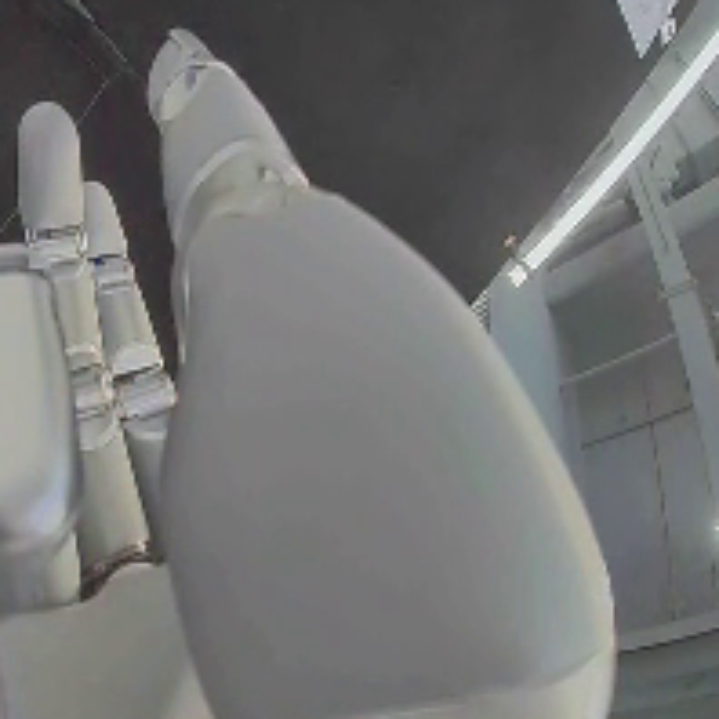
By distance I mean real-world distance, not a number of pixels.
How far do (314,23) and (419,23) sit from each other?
224mm

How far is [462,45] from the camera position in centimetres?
96.8

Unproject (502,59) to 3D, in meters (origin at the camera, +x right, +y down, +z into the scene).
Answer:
(0.341, -0.516, 1.002)

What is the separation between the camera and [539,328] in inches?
131.28

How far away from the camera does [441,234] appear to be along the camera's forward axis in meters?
1.160

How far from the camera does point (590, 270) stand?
3663 mm

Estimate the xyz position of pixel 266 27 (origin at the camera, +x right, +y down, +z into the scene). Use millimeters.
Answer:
(-169, -528, 868)

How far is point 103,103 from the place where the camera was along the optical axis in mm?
828

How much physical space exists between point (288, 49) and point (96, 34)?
39.2 centimetres

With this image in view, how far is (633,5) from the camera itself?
1.032 meters

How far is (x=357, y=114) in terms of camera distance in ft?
3.255

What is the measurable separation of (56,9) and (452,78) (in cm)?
83.4

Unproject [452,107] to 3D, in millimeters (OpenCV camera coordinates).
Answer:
(218, -435, 1024)

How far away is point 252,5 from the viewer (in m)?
0.841

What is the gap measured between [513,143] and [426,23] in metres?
0.315

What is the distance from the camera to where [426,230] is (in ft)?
3.767
